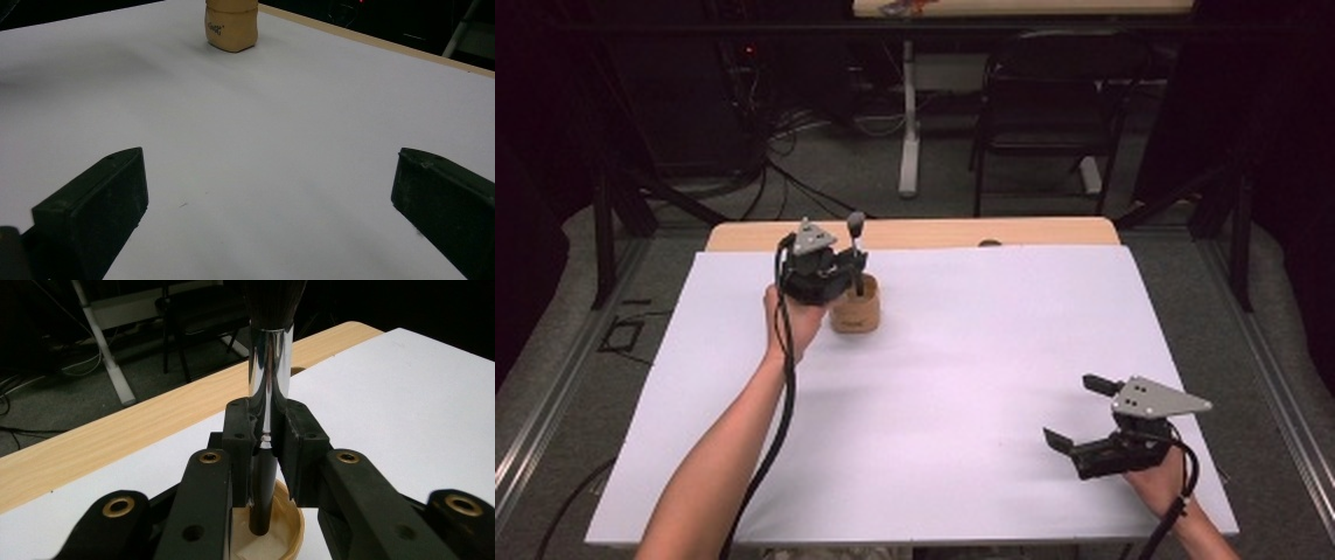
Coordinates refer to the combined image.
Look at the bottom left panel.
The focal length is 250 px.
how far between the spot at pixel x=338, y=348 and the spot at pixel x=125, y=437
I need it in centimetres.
Straight line: 38.4 cm.

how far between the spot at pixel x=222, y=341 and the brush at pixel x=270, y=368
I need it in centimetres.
Straight line: 168.4 cm.

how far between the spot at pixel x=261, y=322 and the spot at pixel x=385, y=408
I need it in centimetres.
Straight line: 29.8 cm.

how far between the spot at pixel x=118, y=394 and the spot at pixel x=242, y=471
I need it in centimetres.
Straight line: 138.0 cm.

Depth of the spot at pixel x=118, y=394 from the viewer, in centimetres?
Its depth is about 128.6 cm.

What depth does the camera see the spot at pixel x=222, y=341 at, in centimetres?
About 168.0 cm.

